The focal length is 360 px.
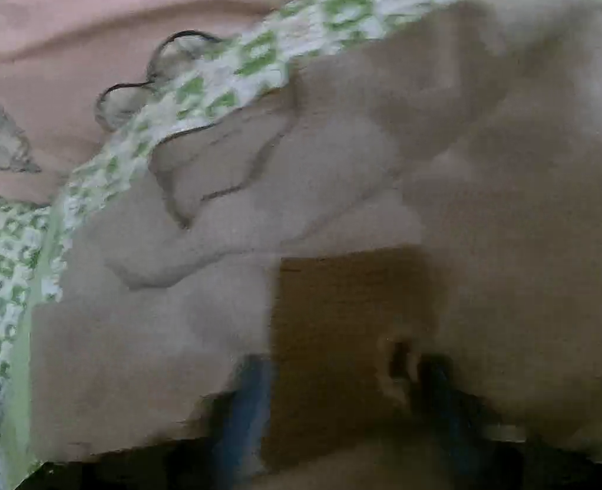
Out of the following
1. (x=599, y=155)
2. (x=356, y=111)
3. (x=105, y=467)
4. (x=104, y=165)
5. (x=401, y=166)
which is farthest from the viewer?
(x=104, y=165)

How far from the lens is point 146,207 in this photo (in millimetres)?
259

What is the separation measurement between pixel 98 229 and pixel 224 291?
18.1 cm

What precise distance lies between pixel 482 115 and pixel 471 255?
58 millimetres

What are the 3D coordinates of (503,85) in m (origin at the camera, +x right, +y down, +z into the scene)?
(0.078, -0.066, 0.119)

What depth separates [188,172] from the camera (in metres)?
0.258

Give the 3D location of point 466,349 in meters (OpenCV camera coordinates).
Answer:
(0.052, 0.033, 0.103)

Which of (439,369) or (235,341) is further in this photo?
(235,341)

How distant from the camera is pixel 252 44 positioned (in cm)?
27.7

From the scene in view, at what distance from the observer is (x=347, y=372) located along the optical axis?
0.124 m

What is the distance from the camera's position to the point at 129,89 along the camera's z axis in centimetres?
36.3

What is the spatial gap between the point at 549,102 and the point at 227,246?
16.6 centimetres

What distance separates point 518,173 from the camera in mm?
111

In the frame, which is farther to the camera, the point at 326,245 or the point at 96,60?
the point at 96,60

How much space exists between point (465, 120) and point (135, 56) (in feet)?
1.158

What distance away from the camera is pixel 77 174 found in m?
0.474

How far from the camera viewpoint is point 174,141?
10.71 inches

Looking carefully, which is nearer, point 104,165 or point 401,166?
point 401,166

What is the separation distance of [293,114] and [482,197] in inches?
5.06

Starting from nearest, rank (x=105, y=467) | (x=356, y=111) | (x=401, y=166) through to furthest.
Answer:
(x=105, y=467) → (x=401, y=166) → (x=356, y=111)

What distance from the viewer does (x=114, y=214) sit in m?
0.277

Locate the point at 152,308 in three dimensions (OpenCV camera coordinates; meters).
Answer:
(-0.091, 0.036, 0.205)

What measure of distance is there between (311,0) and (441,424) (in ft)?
1.013
